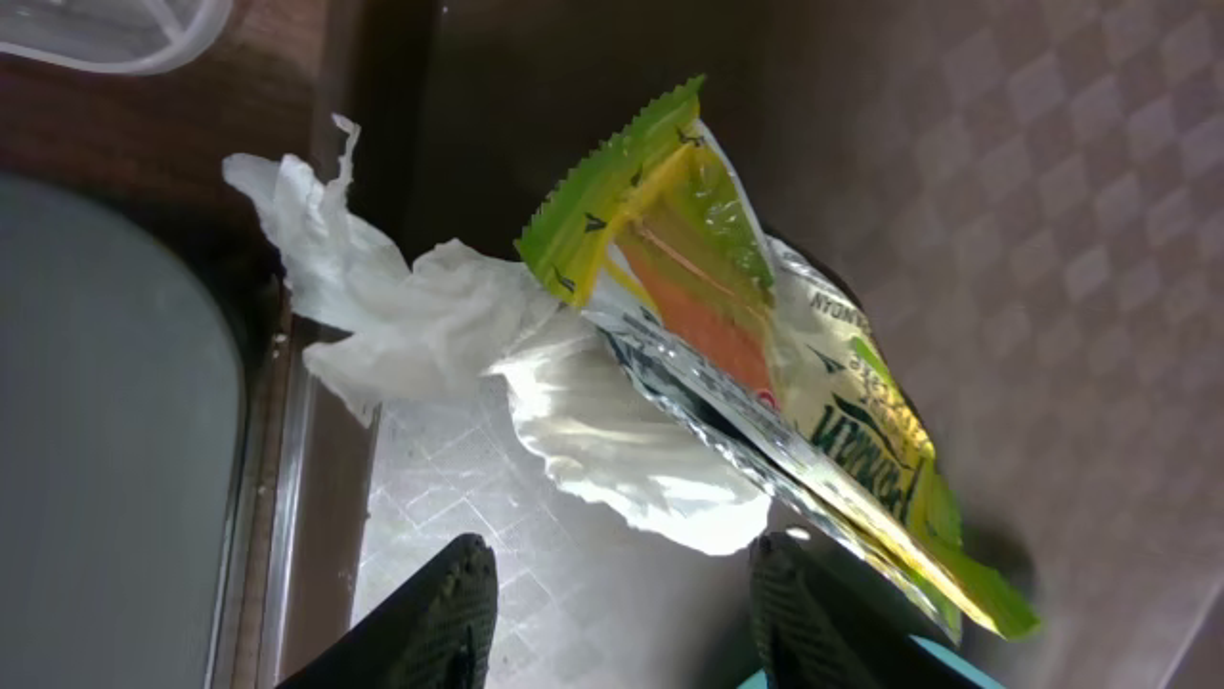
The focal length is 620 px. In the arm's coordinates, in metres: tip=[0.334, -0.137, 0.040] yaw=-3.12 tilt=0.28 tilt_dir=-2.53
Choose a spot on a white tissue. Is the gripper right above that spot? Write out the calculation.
White tissue: pixel (452, 322)
Going straight down, the gripper lands at: (588, 504)
Gap right in the image ≈ -0.021 m
Gap up in the image ≈ 0.033 m
Image right, in the arm's axes = (cos(yaw), sin(yaw)) = (cos(-3.12), sin(-3.12)) = (-1.000, -0.022)
Image up, in the arm's axes = (-sin(yaw), cos(yaw)) = (0.022, -1.000)
Move = gap right × image right + gap up × image up = -0.021 × (-1.000, -0.022) + 0.033 × (0.022, -1.000) = (0.022, -0.033) m
New position = tip + move = (0.334, -0.137) + (0.022, -0.033) = (0.356, -0.170) m
Distance to move = √(0.022² + (-0.033)²) = 0.040 m
Lined up (within 0.02 m)? 0.040 ≥ 0.02, so no
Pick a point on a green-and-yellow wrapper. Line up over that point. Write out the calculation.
Green-and-yellow wrapper: pixel (737, 332)
Going straight down, the gripper lands at: (588, 504)
Gap right in the image ≈ 0.027 m
Gap up in the image ≈ 0.030 m
Image right, in the arm's axes = (cos(yaw), sin(yaw)) = (cos(-3.12), sin(-3.12)) = (-1.000, -0.022)
Image up, in the arm's axes = (-sin(yaw), cos(yaw)) = (0.022, -1.000)
Move = gap right × image right + gap up × image up = 0.027 × (-1.000, -0.022) + 0.030 × (0.022, -1.000) = (-0.026, -0.031) m
New position = tip + move = (0.334, -0.137) + (-0.026, -0.031) = (0.308, -0.168) m
Distance to move = √((-0.026)² + (-0.031)²) = 0.040 m
Lined up before moving (within 0.02 m)? 0.040 ≥ 0.02, so no
